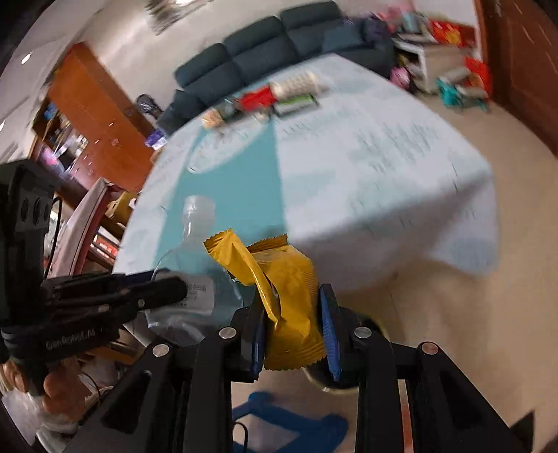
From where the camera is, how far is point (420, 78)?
56.04 inches

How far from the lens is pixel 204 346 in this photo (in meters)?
0.066

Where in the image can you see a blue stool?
(290, 423)

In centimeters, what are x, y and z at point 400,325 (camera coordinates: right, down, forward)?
(49.6, 40.3, 75.6)

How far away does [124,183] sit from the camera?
2789mm

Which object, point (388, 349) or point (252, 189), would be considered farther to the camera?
point (252, 189)

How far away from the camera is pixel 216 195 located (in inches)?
15.09

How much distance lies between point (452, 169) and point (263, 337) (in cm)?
28.1

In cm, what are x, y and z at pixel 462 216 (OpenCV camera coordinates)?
(24.9, -1.8, 23.0)

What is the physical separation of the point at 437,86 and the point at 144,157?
3488 mm

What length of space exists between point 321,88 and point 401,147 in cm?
33.1

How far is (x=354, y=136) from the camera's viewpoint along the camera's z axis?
0.318m

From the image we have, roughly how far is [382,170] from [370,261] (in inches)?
5.12

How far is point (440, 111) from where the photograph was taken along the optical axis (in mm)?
1287

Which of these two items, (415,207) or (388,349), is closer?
(388,349)

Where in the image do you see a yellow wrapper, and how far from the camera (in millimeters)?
[287,295], 102 millimeters

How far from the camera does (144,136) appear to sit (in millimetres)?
2373

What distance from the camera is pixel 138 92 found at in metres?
2.151

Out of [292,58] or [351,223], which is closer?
[351,223]
